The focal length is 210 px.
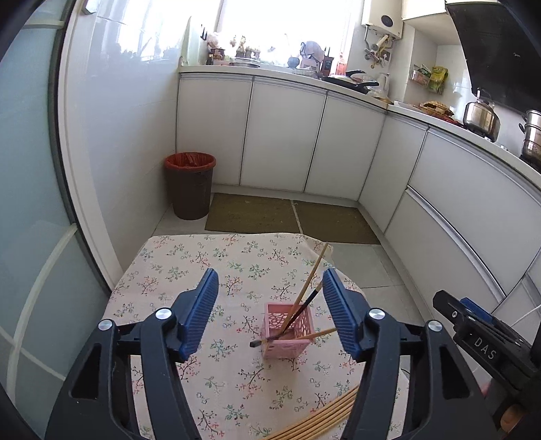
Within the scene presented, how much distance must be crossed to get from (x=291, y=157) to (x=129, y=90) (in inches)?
36.33

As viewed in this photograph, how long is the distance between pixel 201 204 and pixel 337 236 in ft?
2.498

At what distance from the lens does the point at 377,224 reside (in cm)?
114.7

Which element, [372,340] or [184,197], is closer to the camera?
[372,340]

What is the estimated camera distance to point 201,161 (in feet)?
3.538

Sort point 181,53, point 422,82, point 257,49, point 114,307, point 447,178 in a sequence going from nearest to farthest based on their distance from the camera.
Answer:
point 114,307
point 447,178
point 181,53
point 422,82
point 257,49

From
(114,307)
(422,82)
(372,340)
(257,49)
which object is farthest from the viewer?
(257,49)

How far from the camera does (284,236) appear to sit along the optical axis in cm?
62.6

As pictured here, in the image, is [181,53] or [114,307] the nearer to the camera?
[114,307]

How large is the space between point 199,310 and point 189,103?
116.7cm

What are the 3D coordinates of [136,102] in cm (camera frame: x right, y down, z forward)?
(-48.0, -42.0, 56.0)

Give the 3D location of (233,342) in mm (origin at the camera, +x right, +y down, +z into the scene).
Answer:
(-72, 235, 354)

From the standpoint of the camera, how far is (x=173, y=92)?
2.805ft

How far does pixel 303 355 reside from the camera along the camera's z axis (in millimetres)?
349

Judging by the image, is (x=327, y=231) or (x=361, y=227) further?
(x=361, y=227)

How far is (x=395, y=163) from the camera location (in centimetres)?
98.3

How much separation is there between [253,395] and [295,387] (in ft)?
0.256

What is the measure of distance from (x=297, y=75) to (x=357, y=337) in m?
1.155

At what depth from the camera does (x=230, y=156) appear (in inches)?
45.80

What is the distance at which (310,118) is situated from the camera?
105.9 centimetres

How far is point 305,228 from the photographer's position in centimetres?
116.6

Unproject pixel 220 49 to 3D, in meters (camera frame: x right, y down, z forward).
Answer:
(-0.381, -1.284, 1.183)

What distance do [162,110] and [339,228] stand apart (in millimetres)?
1153
